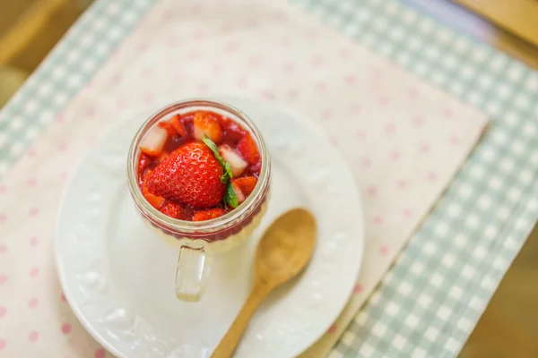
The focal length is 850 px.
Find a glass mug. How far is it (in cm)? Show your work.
Position in the image: (206, 230)
Endpoints: (197, 300), (203, 99)
Size in the image = √((203 - 197)² + (300 - 99)²) = 201 px
Real size ≈ 9.6 cm
Depth = focal length · real size / size in the image = 850 · 9.6 / 201 = 40.6 cm
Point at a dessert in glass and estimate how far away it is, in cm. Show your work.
Position in the image: (199, 183)
Endpoints: (197, 300), (199, 99)
Size in the image = √((199 - 197)² + (300 - 99)²) = 201 px
Real size ≈ 9.7 cm
Depth = focal length · real size / size in the image = 850 · 9.7 / 201 = 41.0 cm
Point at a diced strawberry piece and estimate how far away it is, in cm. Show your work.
Position in the image: (208, 214)
Endpoints: (193, 217), (225, 210)
Size in the image = √((225 - 193)² + (217 - 210)²) = 33 px
Real size ≈ 1.6 cm
Depth = focal length · real size / size in the image = 850 · 1.6 / 33 = 41.2 cm
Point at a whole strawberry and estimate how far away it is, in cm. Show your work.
Position in the image: (189, 177)
Endpoints: (151, 174), (220, 179)
Size in the image = √((220 - 151)² + (179 - 174)²) = 69 px
Real size ≈ 3.2 cm
Depth = focal length · real size / size in the image = 850 · 3.2 / 69 = 39.4 cm
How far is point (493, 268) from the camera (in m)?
0.465
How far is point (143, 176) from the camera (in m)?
0.421
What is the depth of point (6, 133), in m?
0.488
